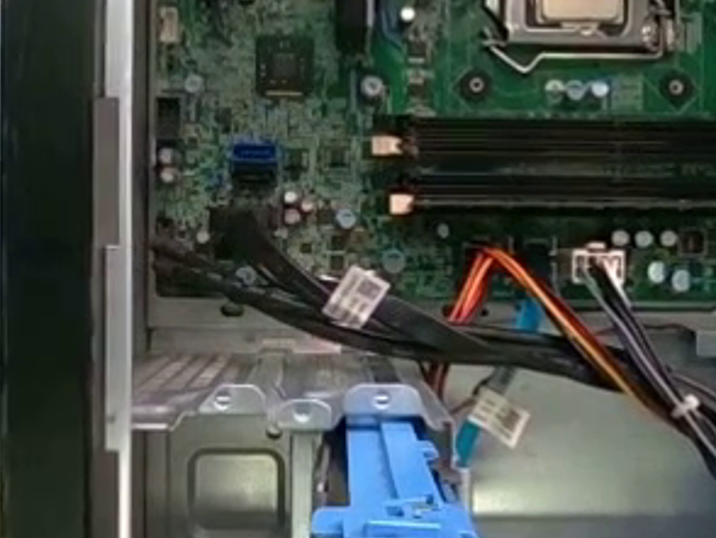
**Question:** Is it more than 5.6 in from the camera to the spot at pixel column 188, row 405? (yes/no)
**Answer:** Yes

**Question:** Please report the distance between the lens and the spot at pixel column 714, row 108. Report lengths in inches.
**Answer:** 14.2 in

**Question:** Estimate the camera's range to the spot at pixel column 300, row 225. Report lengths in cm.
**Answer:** 35.4 cm

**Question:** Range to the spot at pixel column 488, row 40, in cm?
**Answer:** 35.6 cm

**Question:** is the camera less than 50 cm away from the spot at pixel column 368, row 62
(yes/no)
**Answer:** Yes

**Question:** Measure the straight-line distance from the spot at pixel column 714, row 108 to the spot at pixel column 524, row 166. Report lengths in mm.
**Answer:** 76 mm

